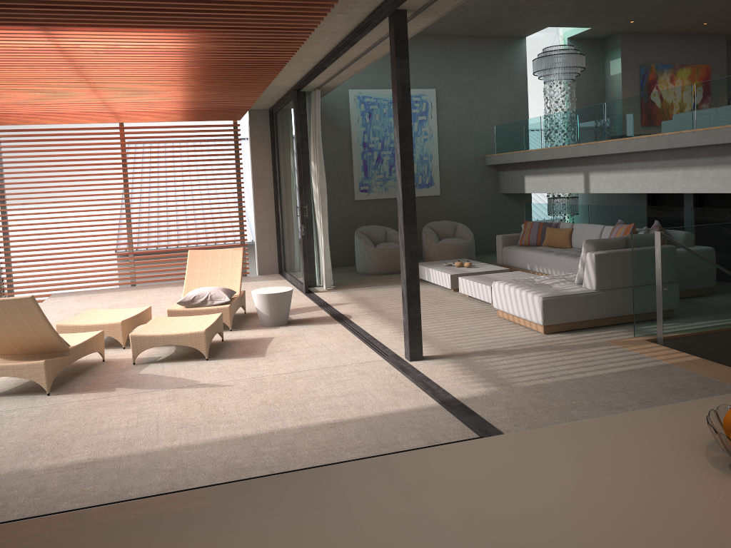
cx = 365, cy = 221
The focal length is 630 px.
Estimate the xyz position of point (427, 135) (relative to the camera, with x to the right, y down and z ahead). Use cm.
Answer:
(119, -164, 1213)

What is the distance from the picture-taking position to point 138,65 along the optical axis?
6.00 metres

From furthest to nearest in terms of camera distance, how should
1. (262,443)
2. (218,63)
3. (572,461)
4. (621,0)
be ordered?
(621,0), (218,63), (262,443), (572,461)

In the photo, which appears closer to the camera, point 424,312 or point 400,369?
point 400,369

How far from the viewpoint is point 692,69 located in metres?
13.2

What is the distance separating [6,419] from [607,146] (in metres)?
7.87

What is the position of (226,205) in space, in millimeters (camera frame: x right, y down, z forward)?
(-3420, -393, 15537)

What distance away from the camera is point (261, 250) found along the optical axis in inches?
447

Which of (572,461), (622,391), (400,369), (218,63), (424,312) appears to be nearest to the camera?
(572,461)

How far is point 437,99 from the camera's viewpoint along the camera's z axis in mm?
12197

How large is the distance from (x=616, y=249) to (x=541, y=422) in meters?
2.95

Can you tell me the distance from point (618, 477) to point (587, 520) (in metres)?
0.19

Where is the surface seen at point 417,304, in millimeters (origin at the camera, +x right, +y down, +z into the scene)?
(440, 708, 5362)

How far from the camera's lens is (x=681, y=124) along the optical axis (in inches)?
311

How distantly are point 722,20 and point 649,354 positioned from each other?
9575mm

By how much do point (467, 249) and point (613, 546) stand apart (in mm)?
9827

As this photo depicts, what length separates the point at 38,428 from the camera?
4300 millimetres

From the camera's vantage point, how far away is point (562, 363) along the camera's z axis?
16.7 feet

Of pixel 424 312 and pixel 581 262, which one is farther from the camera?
pixel 424 312

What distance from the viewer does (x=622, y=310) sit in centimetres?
620

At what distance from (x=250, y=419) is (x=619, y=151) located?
6.59m

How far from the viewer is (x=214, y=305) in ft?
23.0
